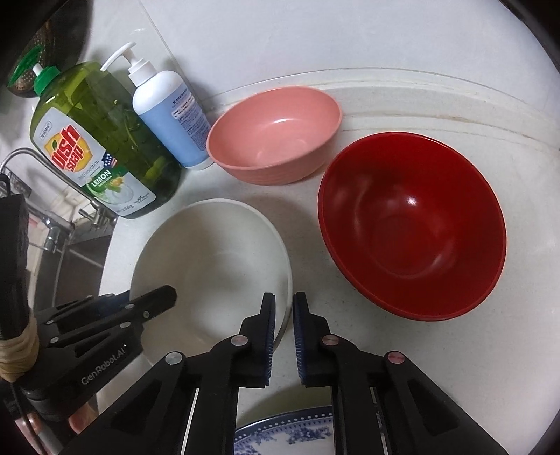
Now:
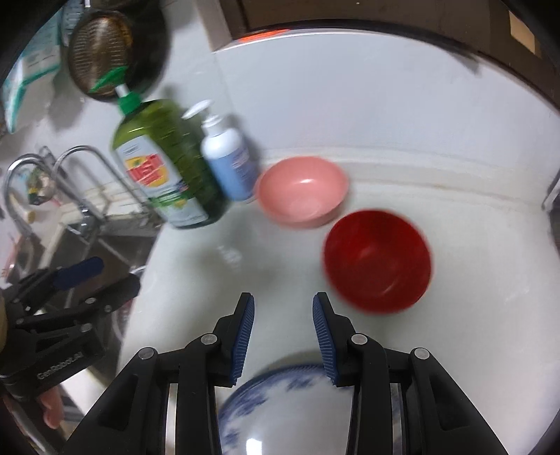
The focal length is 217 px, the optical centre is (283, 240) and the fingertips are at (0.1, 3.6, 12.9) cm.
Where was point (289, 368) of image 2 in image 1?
[284, 418]
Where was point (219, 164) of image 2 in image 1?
[155, 117]
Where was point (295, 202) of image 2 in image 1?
[268, 149]
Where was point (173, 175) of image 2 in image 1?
[94, 147]
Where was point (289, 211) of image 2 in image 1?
[261, 162]
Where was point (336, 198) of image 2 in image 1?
[325, 133]
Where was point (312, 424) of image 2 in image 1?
out of view
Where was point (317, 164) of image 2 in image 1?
[293, 96]
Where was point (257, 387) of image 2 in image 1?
[243, 440]
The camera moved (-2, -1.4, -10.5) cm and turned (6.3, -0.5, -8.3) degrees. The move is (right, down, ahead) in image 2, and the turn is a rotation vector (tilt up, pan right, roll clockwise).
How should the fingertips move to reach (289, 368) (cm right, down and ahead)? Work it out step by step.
In image 1: (284, 418)
Lens distortion: too large to triangulate
Depth ≈ 19.6 cm
Right of the camera ≈ 0.6 cm
Down from the camera ≈ 13.2 cm
From the fingertips = (right, down, depth) - fingertips = (0.6, 13.2, 19.6) - (0.1, 3.6, 12.9) = (0.5, 9.6, 6.7) cm
Between the fingers? no
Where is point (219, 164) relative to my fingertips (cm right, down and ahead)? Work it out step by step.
In image 1: (155, 117)
Lens distortion: too large to triangulate
Depth ≈ 28.1 cm
Right of the camera ≈ -9.0 cm
Down from the camera ≈ -10.7 cm
From the fingertips = (right, down, depth) - fingertips = (-9.0, -10.7, 28.1) - (0.1, 3.6, 12.9) = (-9.1, -14.3, 15.2) cm
Between the fingers? no
